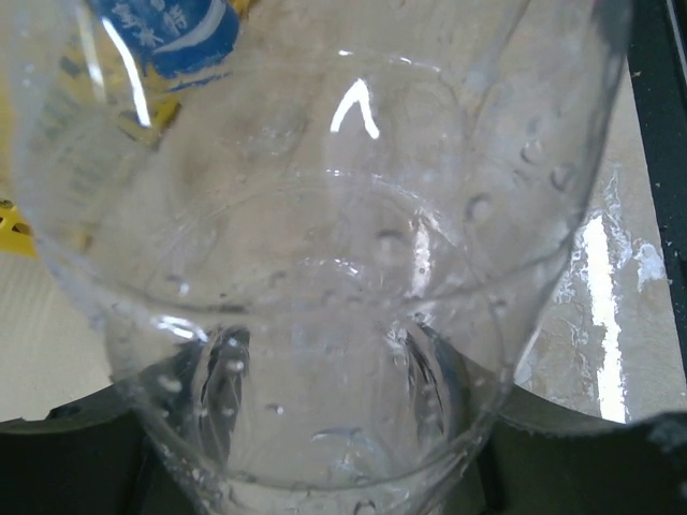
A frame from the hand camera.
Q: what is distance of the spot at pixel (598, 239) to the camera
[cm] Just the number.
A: 23.3
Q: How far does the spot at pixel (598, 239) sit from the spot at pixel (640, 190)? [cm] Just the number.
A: 3.8
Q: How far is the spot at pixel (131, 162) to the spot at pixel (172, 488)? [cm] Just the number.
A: 49.7
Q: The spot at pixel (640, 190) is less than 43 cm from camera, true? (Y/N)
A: Y.
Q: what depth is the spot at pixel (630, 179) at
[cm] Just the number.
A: 23.8
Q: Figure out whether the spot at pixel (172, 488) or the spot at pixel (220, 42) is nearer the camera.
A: spot at pixel (172, 488)
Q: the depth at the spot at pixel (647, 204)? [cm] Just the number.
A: 23.0
